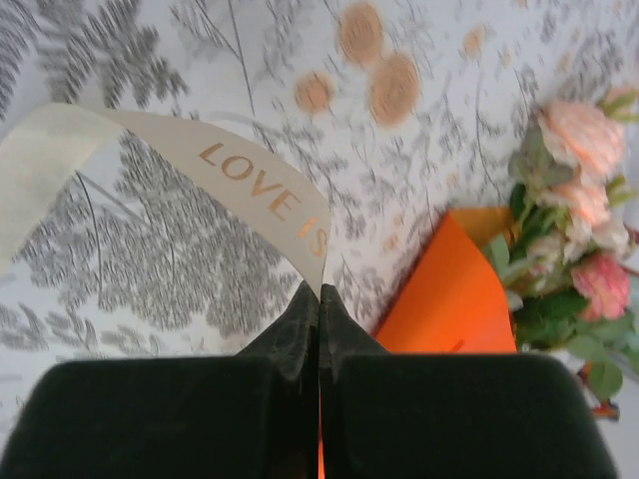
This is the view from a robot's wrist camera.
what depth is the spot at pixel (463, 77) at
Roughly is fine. Its depth is about 10 inches.
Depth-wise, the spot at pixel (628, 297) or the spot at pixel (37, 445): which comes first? That would be the spot at pixel (37, 445).
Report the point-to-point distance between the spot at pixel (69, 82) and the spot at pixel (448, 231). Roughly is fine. 10 inches
